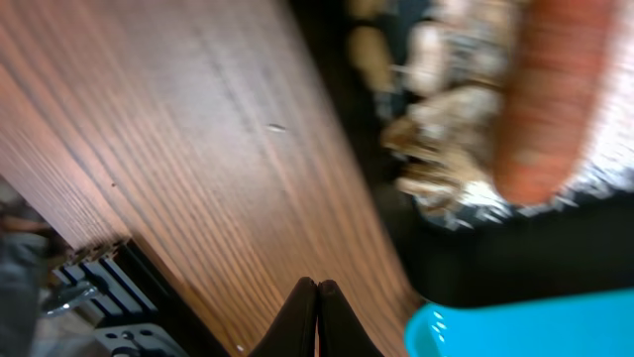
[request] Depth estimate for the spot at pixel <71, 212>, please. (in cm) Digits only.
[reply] 21.7
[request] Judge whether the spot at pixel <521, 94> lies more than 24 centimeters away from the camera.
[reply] No
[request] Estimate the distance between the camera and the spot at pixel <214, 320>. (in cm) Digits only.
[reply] 25.7
